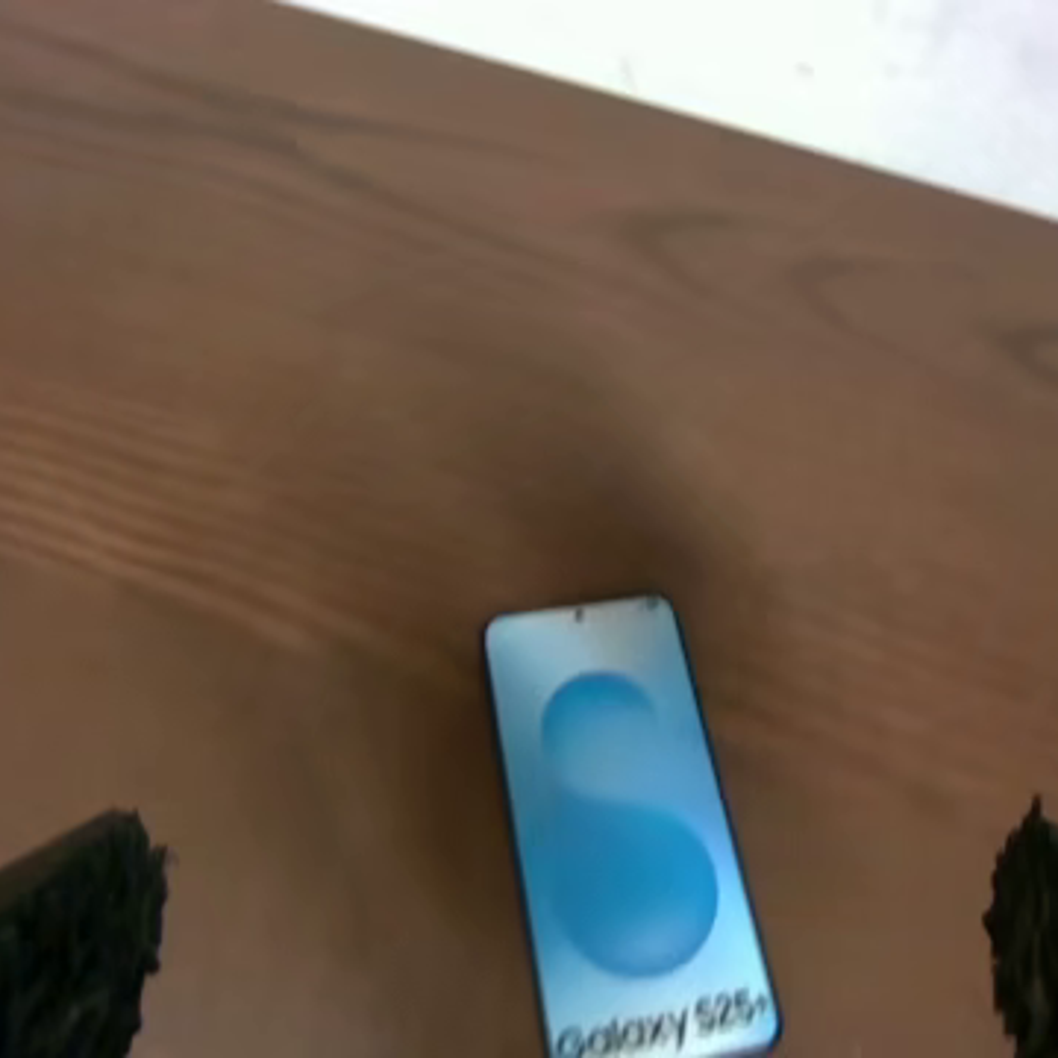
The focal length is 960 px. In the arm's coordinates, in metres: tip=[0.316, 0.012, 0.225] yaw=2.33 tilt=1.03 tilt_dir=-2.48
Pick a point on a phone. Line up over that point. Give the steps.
Phone: pixel (642, 921)
Where the gripper would land: (454, 1041)
Error right in the image ≈ 0.056 m
Error up in the image ≈ 0.035 m
Image right, in the arm's axes = (cos(yaw), sin(yaw)) = (cos(2.33), sin(2.33)) = (-0.688, 0.725)
Image up, in the arm's axes = (-sin(yaw), cos(yaw)) = (-0.725, -0.688)
Move = error right * image right + error up * image up = 0.056 * (-0.688, 0.725) + 0.035 * (-0.725, -0.688) = (-0.064, 0.017) m
Target = tip + move = (0.316, 0.012) + (-0.064, 0.017) = (0.252, 0.029) m
Distance to move = sqrt((-0.064)^2 + 0.017^2) = 0.066 m
Lined up before the move (within 0.02 m)? 0.066 >= 0.02, so no
